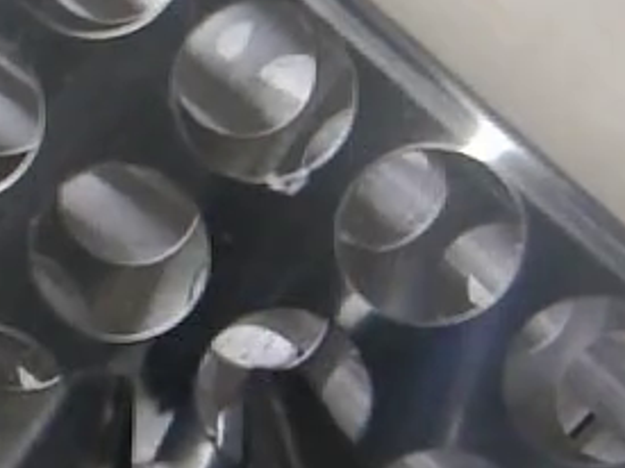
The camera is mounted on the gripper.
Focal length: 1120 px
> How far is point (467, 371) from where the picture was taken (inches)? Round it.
Close to 6in.
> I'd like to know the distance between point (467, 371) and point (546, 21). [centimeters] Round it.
Approximately 10cm.
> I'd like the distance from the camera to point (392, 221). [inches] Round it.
The depth is 5in.
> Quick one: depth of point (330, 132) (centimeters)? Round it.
About 13cm from the camera.
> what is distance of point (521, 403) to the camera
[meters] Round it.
Maybe 0.14m.
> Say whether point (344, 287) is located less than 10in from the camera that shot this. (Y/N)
Y.
